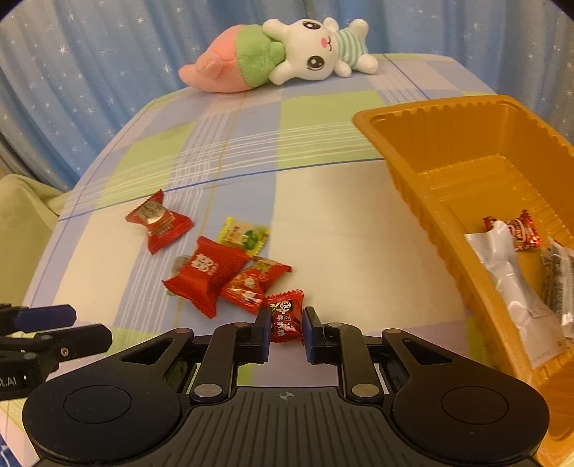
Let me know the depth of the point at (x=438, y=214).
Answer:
Approximately 12.5 centimeters.
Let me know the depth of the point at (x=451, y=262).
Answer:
Approximately 15.1 centimeters.
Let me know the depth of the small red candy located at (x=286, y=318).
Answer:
Approximately 13.2 centimeters.
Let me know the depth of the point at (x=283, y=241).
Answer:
Approximately 22.1 centimeters.
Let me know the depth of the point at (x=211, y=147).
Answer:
Approximately 33.4 centimeters.
